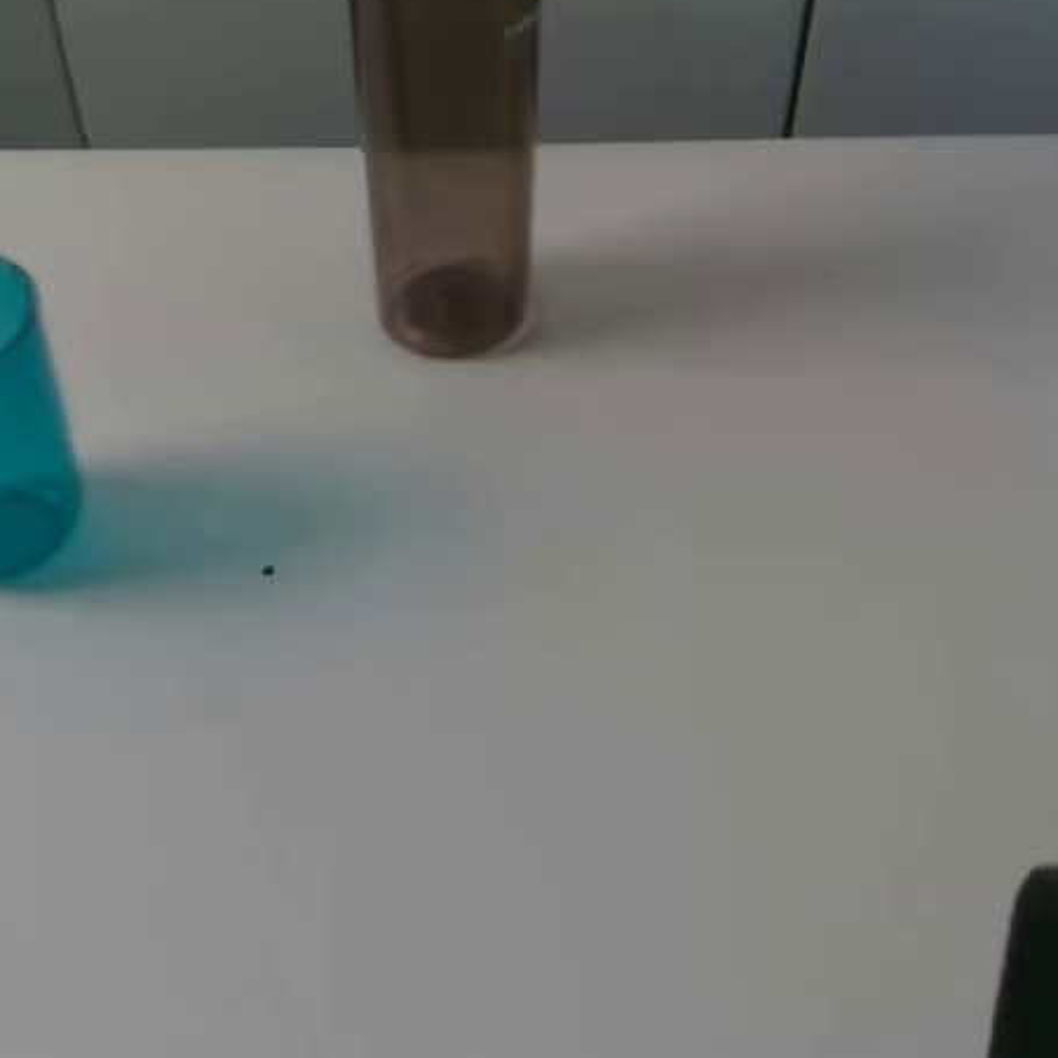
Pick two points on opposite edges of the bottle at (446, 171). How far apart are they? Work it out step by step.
True size ≈ 6.2 cm
Opposite edges: (369, 171), (533, 171)
Size in pixels = 533 − 369 = 164 px
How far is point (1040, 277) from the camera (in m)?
0.602
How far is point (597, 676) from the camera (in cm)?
47.4
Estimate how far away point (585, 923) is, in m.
0.416
